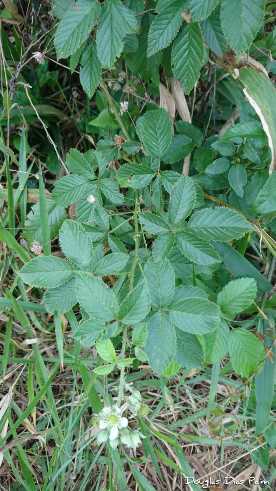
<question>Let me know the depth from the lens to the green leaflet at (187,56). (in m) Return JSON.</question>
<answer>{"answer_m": 0.404}</answer>
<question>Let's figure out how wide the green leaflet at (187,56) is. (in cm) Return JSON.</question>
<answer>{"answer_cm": 3.6}</answer>
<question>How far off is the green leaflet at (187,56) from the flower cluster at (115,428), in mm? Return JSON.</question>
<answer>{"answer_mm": 395}</answer>
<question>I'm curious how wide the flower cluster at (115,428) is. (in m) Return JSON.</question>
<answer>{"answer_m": 0.043}</answer>
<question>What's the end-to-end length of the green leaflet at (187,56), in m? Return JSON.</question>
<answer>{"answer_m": 0.082}</answer>
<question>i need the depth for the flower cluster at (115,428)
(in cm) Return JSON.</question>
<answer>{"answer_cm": 29.9}</answer>
